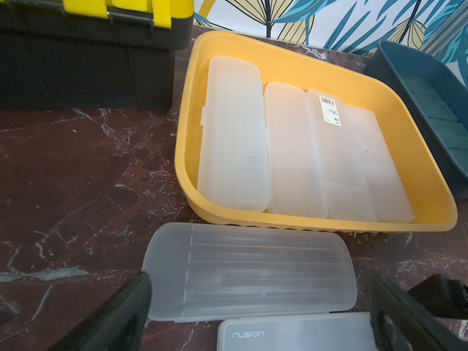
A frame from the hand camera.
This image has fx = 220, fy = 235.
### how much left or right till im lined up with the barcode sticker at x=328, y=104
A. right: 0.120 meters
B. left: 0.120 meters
A

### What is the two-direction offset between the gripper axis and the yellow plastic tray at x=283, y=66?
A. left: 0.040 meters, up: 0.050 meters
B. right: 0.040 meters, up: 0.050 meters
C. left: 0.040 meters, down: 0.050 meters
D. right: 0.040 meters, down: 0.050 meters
B

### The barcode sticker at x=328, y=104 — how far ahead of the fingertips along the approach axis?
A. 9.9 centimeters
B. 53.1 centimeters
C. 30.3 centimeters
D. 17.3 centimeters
C

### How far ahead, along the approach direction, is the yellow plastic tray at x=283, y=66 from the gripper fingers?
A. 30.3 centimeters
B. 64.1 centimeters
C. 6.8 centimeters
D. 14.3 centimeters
A

